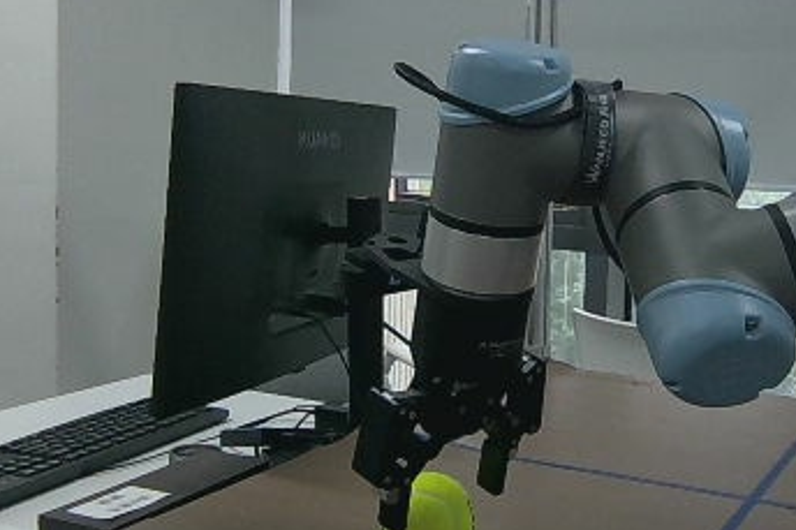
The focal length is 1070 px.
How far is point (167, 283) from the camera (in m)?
0.973
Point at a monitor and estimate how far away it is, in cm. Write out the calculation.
Location: (264, 165)
Edges: (262, 384), (285, 96)
Size in the image = sqrt((285 - 262)**2 + (384 - 96)**2) = 289 px
Physical size ~ 30.9 cm
Depth = focal length * physical size / size in the image = 1070 * 30.9 / 289 = 114.4 cm
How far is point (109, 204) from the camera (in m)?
2.329
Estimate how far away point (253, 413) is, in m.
1.460
